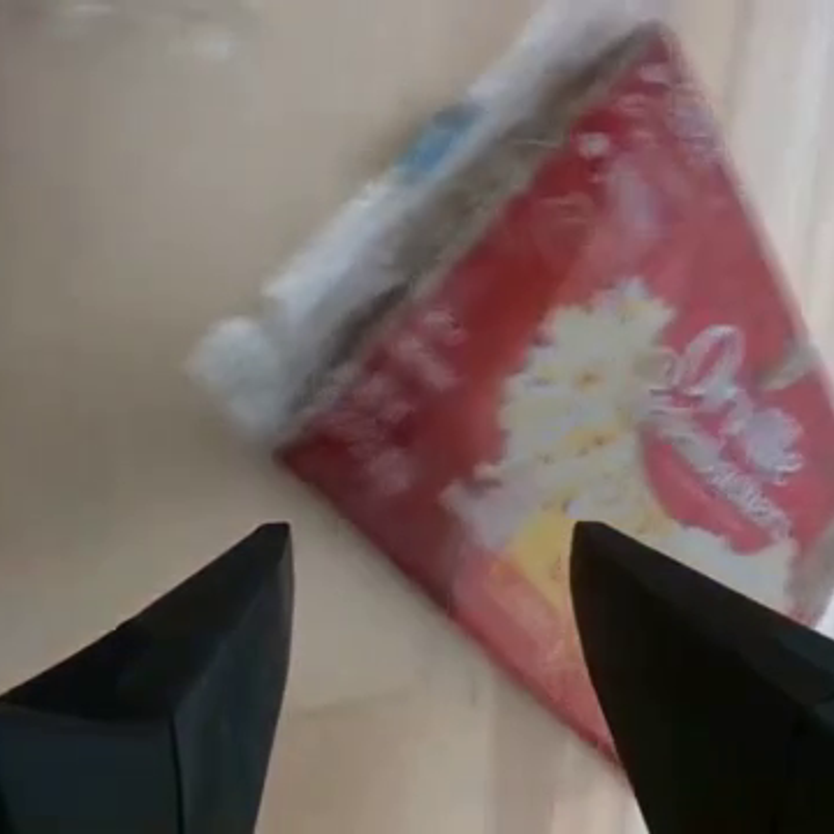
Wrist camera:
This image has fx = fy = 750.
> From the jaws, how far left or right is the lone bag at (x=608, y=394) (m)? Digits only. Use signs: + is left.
-0.035
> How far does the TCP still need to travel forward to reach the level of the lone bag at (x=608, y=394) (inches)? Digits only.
1.6
